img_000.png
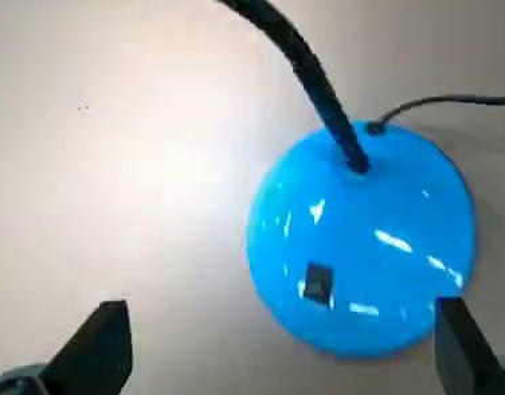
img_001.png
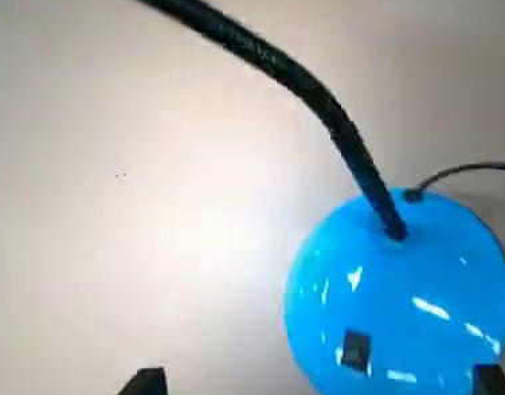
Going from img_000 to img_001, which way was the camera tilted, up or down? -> up
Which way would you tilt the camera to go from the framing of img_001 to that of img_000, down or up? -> down
